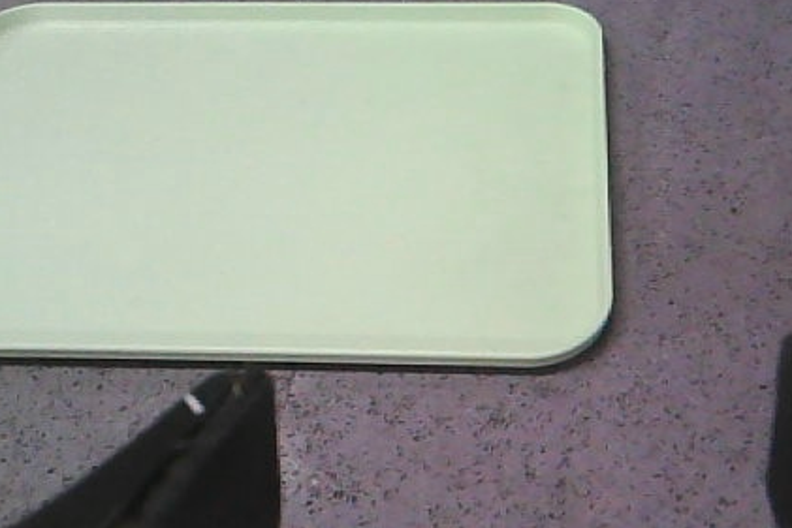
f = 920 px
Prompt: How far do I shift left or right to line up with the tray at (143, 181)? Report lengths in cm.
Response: 18.1 cm to the left.

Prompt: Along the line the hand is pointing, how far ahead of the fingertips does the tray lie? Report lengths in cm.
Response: Close to 33.0 cm.

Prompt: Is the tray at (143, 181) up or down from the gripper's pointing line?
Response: The gripper should go down.

